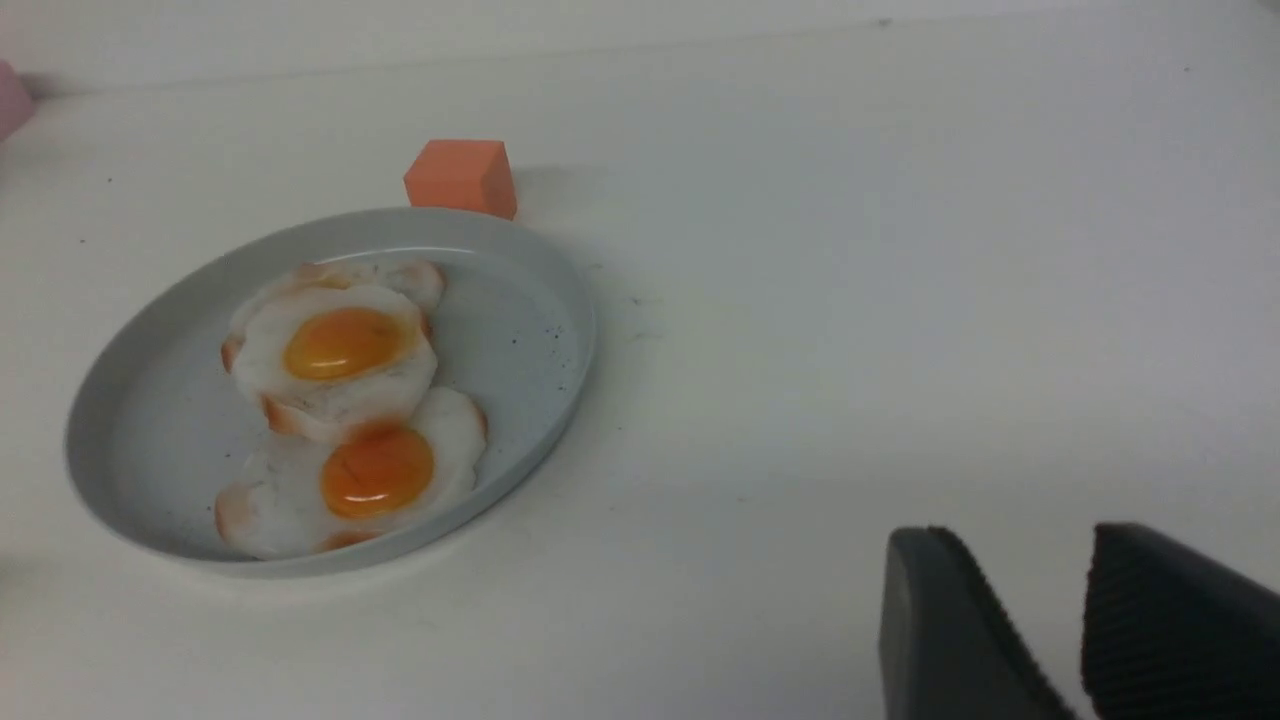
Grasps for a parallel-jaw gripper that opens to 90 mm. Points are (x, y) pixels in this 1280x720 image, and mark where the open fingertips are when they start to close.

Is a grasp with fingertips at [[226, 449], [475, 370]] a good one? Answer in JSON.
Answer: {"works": true}

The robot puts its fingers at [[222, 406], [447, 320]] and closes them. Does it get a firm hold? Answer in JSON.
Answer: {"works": true}

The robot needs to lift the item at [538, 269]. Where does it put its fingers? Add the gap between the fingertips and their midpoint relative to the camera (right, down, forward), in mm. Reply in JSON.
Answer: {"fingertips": [[221, 424], [458, 328]], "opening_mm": 90, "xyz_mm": [-117, -1, 339]}

